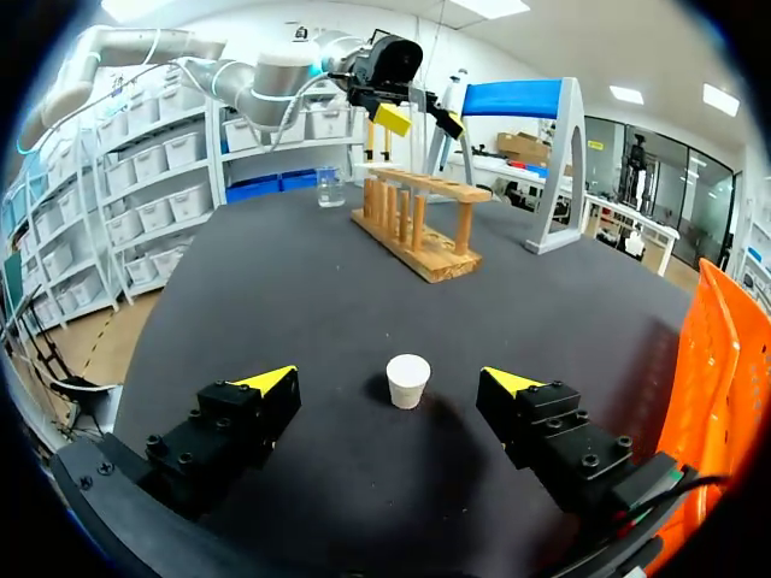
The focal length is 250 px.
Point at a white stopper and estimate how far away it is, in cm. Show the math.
Location: (407, 381)
Opposite edges: (388, 382), (427, 382)
Apparent size = 427 - 388 = 39 px
True size ≈ 1.8 cm
Distance = focal length * true size / apparent size = 250 * 1.8 / 39 = 11.5 cm
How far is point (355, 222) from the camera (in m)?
0.41
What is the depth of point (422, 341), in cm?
17.3
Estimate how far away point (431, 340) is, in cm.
17.4
